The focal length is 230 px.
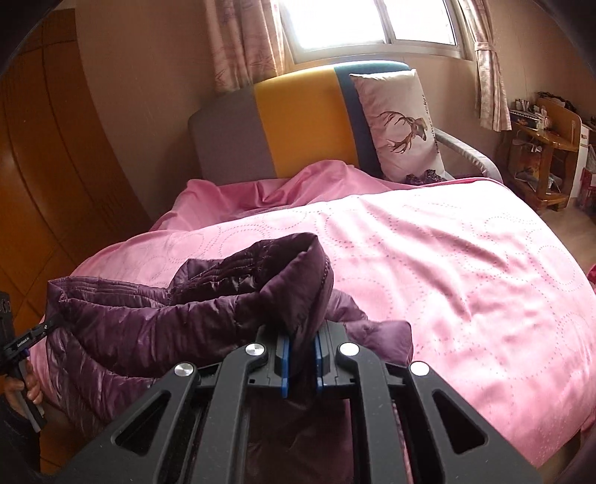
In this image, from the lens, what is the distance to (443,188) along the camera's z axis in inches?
17.35

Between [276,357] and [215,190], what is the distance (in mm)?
1089

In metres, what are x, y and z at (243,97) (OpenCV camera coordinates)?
(-0.262, -0.719, 0.895)

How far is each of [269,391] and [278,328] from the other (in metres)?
0.030

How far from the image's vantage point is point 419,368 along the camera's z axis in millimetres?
62

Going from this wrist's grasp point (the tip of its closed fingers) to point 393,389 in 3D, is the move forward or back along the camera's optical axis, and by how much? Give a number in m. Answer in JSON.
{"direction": "back", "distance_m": 0.067}

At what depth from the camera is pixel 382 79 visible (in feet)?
2.351

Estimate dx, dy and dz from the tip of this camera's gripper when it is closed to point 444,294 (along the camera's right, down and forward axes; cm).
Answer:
(20.1, 2.6, 14.1)

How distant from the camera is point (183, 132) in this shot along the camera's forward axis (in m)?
1.199

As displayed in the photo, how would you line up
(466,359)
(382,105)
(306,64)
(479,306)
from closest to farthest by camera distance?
(466,359)
(479,306)
(382,105)
(306,64)

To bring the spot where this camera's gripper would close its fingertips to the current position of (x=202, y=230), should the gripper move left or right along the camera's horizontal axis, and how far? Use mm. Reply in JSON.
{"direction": "left", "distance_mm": 245}

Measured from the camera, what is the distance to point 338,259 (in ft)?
1.205

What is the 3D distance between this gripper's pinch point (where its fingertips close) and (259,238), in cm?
34.8

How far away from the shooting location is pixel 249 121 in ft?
3.089

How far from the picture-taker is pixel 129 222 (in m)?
1.472

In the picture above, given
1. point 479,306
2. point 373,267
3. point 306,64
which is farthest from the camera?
point 306,64

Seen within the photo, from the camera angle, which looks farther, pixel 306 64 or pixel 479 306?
pixel 306 64

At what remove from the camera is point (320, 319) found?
0.092 m

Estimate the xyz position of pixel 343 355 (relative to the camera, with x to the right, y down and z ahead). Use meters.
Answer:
(0.016, 0.037, 0.073)

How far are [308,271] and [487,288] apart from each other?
29.5cm

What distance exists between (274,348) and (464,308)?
27.8cm

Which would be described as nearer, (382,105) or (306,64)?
(382,105)

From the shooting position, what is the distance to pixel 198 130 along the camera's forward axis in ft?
3.211

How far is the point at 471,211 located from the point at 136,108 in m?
1.841

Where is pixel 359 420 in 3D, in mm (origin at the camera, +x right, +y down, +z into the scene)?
(17, 48, 50)

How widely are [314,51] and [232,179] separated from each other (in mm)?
885

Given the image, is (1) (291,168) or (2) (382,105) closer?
(2) (382,105)
